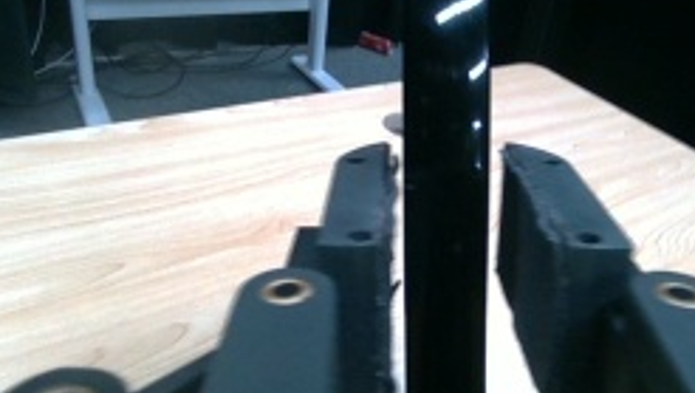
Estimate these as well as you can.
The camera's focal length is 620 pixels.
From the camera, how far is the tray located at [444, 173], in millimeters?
83 mm.
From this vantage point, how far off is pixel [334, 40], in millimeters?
2327 mm.
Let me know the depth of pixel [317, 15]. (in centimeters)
197.8 cm.
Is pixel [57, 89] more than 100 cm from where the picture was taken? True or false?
True.
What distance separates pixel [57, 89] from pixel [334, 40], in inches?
38.3 in.
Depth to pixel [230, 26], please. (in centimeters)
220.9 cm.
